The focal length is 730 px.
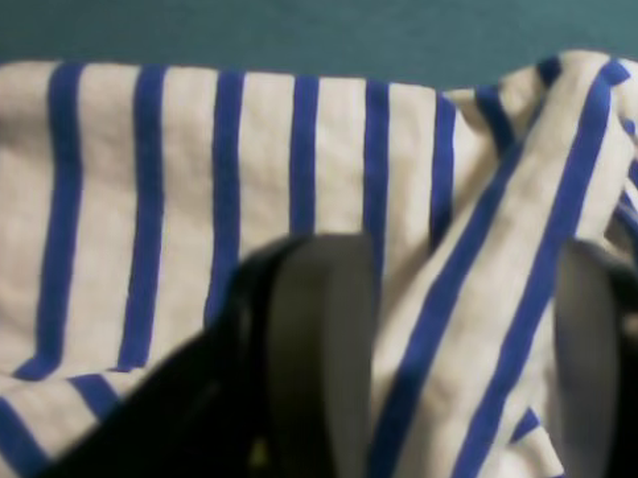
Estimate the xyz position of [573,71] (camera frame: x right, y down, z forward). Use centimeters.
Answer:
(6.0, -3.9, 16.7)

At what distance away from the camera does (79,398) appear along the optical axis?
15.9 cm

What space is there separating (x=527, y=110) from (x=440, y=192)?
3.0cm

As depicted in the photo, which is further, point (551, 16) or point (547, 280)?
point (551, 16)

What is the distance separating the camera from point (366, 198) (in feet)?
0.606

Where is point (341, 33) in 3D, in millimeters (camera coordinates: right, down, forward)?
(7, -53, 199)

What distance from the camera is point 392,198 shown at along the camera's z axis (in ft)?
0.604

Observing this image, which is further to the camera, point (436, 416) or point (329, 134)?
point (329, 134)

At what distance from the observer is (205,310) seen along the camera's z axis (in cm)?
18.2

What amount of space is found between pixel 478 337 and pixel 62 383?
3.47 inches

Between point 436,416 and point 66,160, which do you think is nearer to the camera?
point 436,416

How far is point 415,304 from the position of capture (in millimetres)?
145

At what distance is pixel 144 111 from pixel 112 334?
2.10 inches

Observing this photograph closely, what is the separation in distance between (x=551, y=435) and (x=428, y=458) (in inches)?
2.03

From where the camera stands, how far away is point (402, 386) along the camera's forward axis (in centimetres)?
13.7

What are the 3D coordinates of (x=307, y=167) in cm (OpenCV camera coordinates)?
(-0.2, -1.7, 18.6)

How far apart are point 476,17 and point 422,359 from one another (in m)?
0.105

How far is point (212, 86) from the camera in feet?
0.620

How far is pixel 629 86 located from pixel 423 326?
83mm

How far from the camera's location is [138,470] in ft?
0.234

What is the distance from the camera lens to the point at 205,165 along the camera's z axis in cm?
18.7
